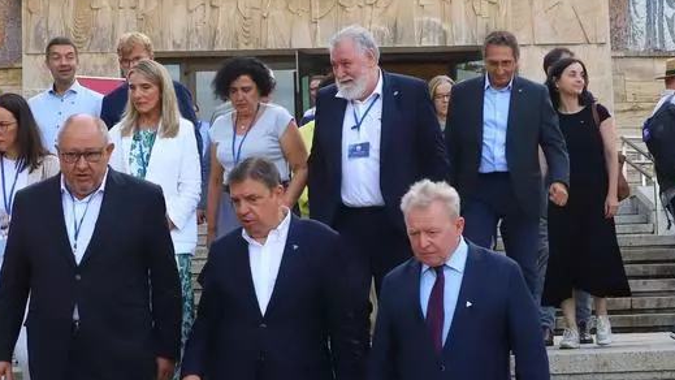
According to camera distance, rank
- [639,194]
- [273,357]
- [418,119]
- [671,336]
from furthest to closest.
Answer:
[639,194] > [671,336] > [418,119] > [273,357]

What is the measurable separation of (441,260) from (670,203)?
12.4 feet

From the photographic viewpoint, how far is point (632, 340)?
7090 millimetres

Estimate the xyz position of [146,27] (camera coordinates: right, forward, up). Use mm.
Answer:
(-2565, 16030, 2170)

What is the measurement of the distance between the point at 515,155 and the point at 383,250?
3.39 feet

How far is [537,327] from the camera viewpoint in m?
3.86

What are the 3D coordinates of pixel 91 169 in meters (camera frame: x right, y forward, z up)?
(-0.87, 4.21, 0.07)

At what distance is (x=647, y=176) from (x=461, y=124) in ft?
25.5

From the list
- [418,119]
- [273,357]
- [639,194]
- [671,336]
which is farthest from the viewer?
[639,194]

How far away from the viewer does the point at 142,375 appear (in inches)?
164

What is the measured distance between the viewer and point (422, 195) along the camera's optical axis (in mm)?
3830

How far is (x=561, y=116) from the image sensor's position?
22.9 feet

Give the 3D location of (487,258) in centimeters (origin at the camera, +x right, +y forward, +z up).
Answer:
(49, 391, -22)

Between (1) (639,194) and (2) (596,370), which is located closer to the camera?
(2) (596,370)

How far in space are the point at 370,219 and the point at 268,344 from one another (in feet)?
4.26

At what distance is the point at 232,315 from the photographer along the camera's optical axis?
4.18 m

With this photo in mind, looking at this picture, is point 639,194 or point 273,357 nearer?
point 273,357

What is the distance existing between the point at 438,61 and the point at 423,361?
13180mm

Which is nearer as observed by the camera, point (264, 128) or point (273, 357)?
point (273, 357)

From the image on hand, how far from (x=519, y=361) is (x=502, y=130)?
2367 mm

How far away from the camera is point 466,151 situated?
5.99 meters

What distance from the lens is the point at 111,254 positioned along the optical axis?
420 centimetres

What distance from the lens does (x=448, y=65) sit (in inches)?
664
